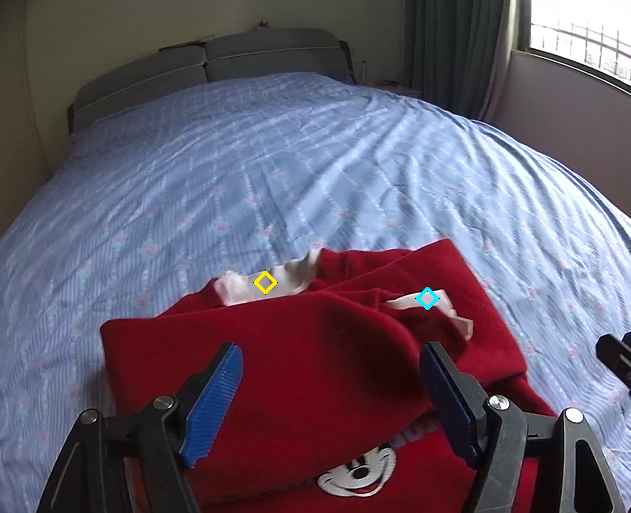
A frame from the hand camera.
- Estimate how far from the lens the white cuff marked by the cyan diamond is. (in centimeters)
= 21.8
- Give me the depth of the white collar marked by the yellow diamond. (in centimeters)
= 27.7
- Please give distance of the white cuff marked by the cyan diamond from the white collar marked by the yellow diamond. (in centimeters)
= 15.3
